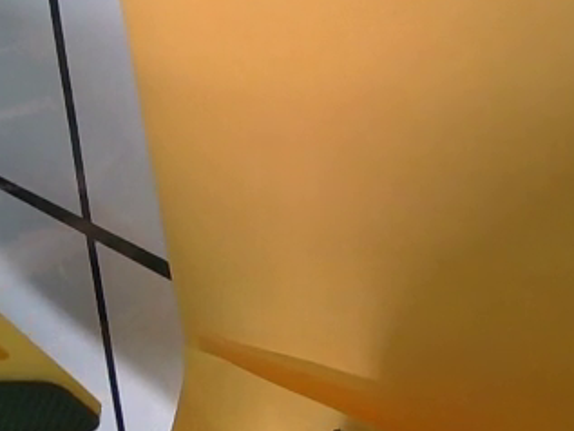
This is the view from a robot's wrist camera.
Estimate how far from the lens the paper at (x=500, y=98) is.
0.073 m
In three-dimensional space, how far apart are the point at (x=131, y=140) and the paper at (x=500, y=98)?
0.079 m
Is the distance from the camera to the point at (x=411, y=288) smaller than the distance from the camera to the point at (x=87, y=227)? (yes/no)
Yes
